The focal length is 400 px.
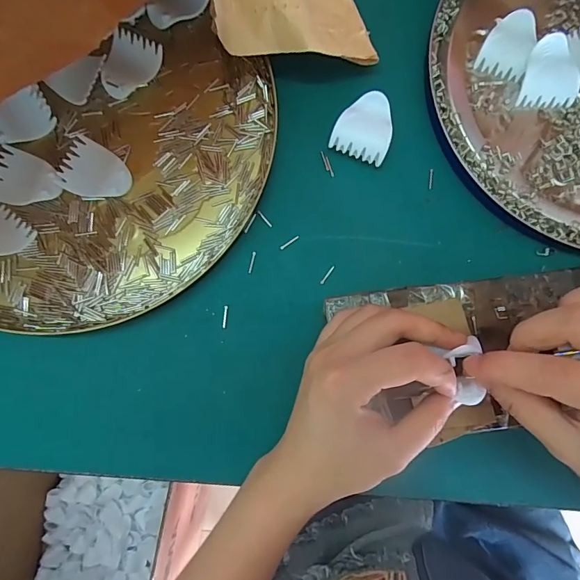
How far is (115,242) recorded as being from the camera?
0.949 ft

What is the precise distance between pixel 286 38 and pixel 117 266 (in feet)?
0.637

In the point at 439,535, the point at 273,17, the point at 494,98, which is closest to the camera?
the point at 273,17

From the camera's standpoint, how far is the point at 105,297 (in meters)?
0.283

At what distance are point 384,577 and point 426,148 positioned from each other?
0.328 metres

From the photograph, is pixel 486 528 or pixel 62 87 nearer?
pixel 62 87

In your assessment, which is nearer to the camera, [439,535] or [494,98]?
[494,98]

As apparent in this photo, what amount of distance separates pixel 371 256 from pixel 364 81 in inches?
5.07

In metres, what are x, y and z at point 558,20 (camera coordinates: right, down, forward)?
(0.197, -0.198, 0.294)

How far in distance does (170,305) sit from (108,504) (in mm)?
799

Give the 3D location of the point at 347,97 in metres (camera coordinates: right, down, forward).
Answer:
(0.042, -0.141, 0.293)

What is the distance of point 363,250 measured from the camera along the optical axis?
0.940 ft

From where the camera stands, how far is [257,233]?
0.290 metres

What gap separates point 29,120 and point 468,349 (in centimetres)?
33.9

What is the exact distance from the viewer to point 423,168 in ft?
0.961

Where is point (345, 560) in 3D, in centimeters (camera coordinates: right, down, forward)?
(4.4, 21.6, 32.1)

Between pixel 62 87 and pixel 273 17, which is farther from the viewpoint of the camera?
pixel 62 87

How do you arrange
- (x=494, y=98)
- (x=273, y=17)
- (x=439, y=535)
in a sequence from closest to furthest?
(x=273, y=17) → (x=494, y=98) → (x=439, y=535)

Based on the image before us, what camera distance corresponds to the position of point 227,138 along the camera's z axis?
297 mm

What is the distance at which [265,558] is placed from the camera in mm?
232

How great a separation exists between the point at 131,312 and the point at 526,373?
23.9cm

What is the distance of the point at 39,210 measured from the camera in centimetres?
29.2

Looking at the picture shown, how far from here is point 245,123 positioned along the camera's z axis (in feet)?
0.981
